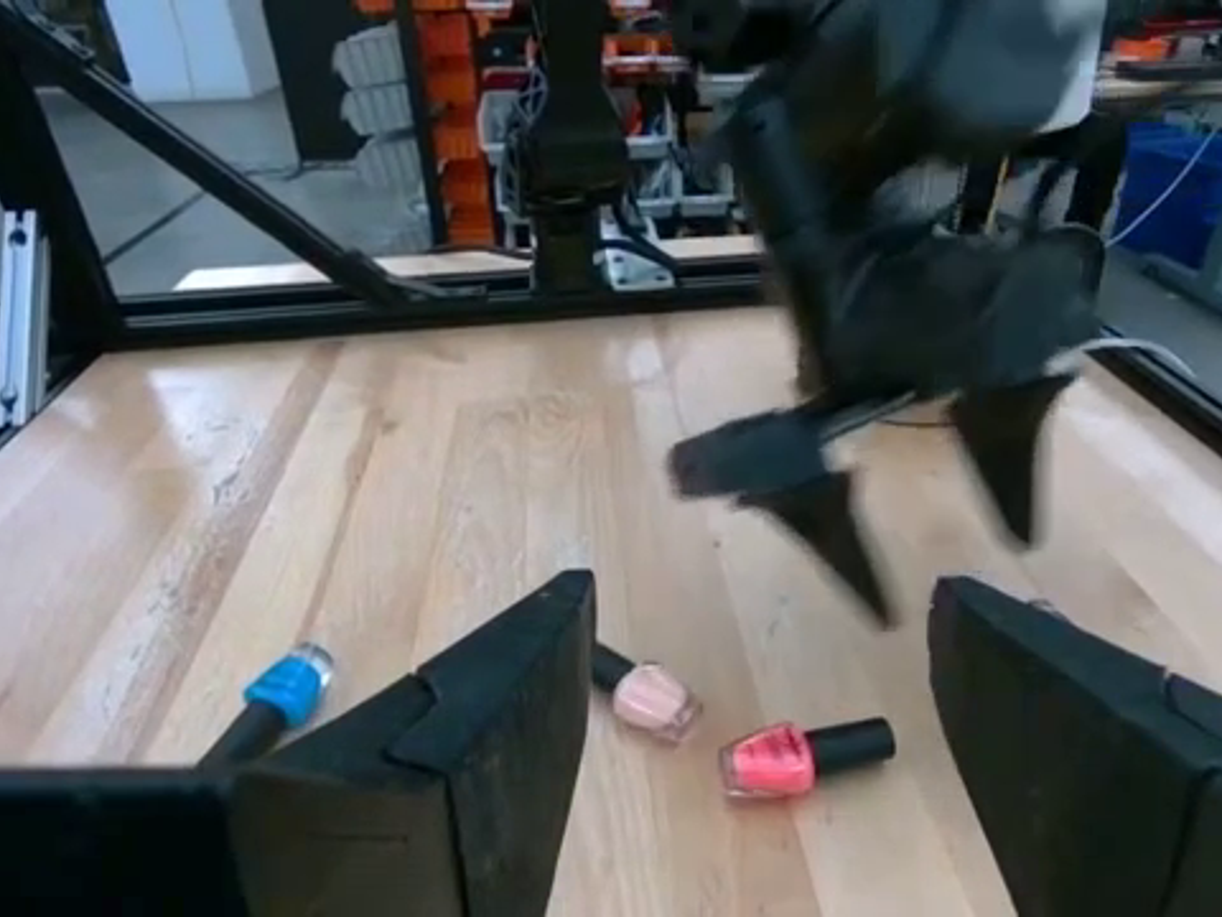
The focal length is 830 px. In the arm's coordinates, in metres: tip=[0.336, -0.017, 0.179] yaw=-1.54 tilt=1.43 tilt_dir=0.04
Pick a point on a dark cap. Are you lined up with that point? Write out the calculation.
Dark cap: pixel (851, 747)
Where the gripper would land if it went straight down: below the image
Offset right in the image ≈ 0.045 m
Offset up in the image ≈ 0.119 m
Image right, in the arm's axes = (cos(yaw), sin(yaw)) = (cos(-1.54), sin(-1.54)) = (0.031, -1.000)
Image up, in the arm's axes = (-sin(yaw), cos(yaw)) = (1.000, 0.031)
Move = offset right · image right + offset up · image up = 0.045 · (0.031, -1.000) + 0.119 · (1.000, 0.031) = (0.120, -0.041) m
New position = tip + move = (0.336, -0.017) + (0.120, -0.041) = (0.456, -0.058) m
Distance to move = √(0.120² + (-0.041)²) = 0.127 m
Lined up (within 0.02 m)? 0.127 ≥ 0.02, so no
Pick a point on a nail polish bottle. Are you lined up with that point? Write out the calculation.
Nail polish bottle: pixel (787, 755)
Where the gripper would land if it went straight down: below the image
Offset right in the image ≈ 0.022 m
Offset up in the image ≈ 0.114 m
Image right, in the arm's axes = (cos(yaw), sin(yaw)) = (cos(-1.54), sin(-1.54)) = (0.031, -1.000)
Image up, in the arm's axes = (-sin(yaw), cos(yaw)) = (1.000, 0.031)
Move = offset right · image right + offset up · image up = 0.022 · (0.031, -1.000) + 0.114 · (1.000, 0.031) = (0.115, -0.018) m
New position = tip + move = (0.336, -0.017) + (0.115, -0.018) = (0.451, -0.035) m
Distance to move = √(0.115² + (-0.018)²) = 0.116 m
Lined up (within 0.02 m)? 0.116 ≥ 0.02, so no
